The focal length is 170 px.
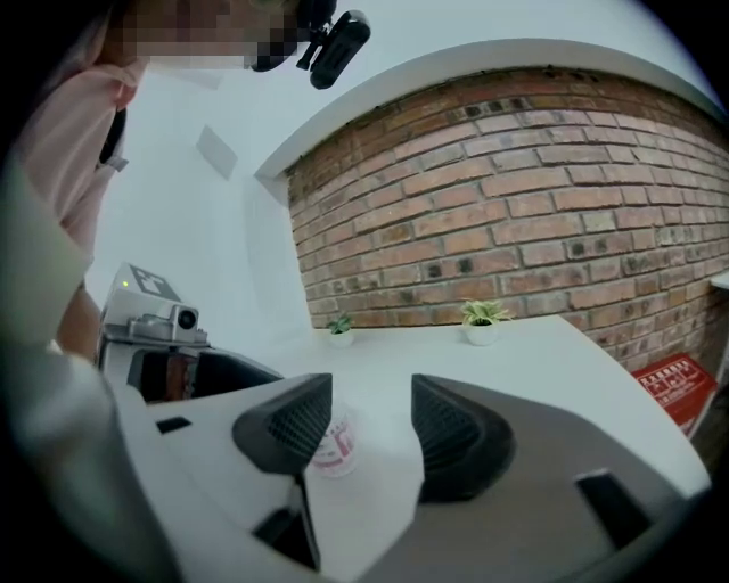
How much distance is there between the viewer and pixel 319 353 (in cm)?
42.0

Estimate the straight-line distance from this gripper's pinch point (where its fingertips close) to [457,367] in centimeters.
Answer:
22.0

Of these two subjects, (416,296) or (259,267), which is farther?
(259,267)

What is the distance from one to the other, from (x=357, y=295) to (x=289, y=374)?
304 millimetres

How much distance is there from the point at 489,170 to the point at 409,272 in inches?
13.18

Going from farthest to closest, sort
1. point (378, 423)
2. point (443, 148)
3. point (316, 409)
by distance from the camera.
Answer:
point (443, 148) → point (378, 423) → point (316, 409)

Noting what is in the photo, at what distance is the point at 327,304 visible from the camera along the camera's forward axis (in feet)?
2.037

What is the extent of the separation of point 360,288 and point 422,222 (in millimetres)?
268

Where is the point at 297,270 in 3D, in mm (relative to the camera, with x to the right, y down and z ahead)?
(-298, -72, 667)

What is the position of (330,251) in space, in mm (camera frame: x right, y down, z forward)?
(-138, -128, 576)

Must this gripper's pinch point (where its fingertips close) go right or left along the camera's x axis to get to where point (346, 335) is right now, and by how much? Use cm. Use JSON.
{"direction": "left", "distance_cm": 5.3}

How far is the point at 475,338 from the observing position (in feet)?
0.917

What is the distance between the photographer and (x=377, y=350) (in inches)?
15.04

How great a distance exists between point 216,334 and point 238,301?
0.409ft

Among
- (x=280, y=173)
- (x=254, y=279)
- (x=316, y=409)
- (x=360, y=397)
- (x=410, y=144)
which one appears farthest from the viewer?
(x=280, y=173)

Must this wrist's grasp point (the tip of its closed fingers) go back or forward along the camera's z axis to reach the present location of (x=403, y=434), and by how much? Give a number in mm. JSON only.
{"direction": "forward", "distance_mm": 47}

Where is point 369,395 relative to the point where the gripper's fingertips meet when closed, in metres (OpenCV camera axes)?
(0.005, 0.110, 0.127)

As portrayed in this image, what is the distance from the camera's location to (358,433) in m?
0.167

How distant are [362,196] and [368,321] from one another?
395 millimetres

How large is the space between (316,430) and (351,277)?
0.483 meters

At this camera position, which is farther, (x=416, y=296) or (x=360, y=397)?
(x=416, y=296)

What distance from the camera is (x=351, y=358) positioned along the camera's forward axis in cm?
36.4

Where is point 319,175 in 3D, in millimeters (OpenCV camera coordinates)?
(-190, -415, 555)

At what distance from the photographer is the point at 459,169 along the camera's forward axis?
1.151ft

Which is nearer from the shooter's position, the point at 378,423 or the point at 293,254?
the point at 378,423

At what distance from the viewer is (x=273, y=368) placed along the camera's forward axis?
363mm

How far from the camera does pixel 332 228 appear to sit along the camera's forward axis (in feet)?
1.841
